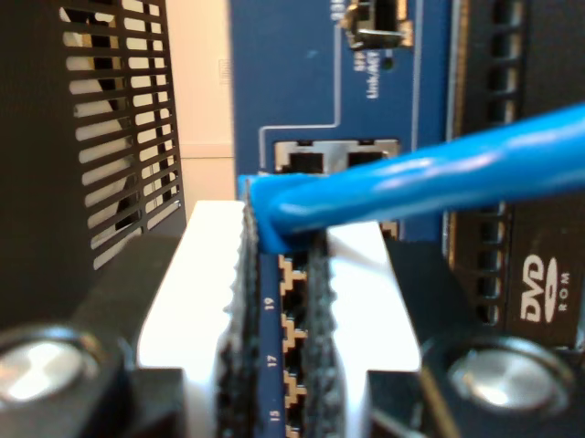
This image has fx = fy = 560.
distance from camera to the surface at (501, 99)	10.9 cm
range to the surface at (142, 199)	46.1 cm
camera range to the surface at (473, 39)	10.7 cm
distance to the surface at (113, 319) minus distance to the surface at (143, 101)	-39.9 cm
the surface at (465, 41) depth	10.7 cm
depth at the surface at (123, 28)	44.3 cm
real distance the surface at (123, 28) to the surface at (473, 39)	39.4 cm
